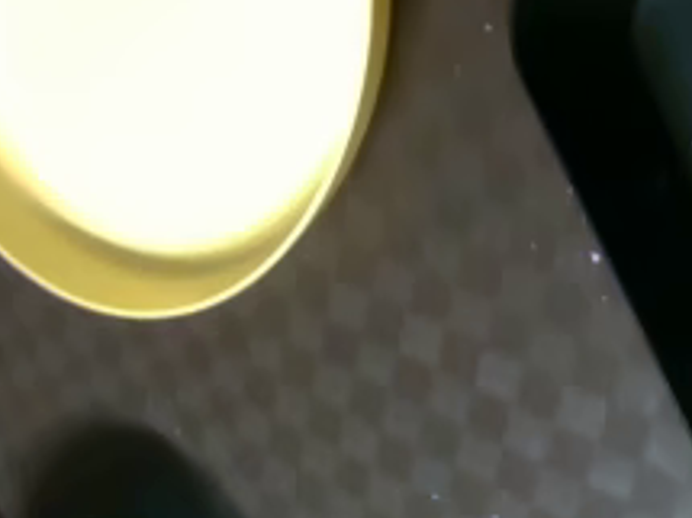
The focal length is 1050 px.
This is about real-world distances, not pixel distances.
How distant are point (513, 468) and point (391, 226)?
0.072 meters

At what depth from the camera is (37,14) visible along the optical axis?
0.351 m

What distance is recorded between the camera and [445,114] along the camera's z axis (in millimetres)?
270

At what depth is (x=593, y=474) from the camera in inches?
10.27

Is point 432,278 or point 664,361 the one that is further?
point 432,278

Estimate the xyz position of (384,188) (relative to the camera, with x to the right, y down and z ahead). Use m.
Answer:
(0.011, -0.019, 0.285)

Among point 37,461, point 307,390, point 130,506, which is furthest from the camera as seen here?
point 37,461

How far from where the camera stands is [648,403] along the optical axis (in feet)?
0.812

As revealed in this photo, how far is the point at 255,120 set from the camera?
306 mm

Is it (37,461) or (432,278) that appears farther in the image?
(37,461)

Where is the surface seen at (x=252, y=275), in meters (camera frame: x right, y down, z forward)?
(-0.023, 0.005, 0.296)

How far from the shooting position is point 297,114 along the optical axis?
29.6 cm

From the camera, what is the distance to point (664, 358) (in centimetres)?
21.6

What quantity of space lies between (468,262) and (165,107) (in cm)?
10.7

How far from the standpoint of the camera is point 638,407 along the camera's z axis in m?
0.250

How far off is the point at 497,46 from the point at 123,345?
16.7 centimetres

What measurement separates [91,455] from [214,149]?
0.126m

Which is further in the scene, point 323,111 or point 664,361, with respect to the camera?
point 323,111

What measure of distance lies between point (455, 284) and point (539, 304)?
0.025 m

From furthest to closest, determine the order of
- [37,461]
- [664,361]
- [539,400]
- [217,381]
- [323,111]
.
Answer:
[37,461]
[217,381]
[323,111]
[539,400]
[664,361]

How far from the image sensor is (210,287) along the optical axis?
31.3cm

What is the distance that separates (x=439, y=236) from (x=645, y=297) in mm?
71

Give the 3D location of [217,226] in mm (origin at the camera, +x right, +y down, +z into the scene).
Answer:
(-35, -9, 322)
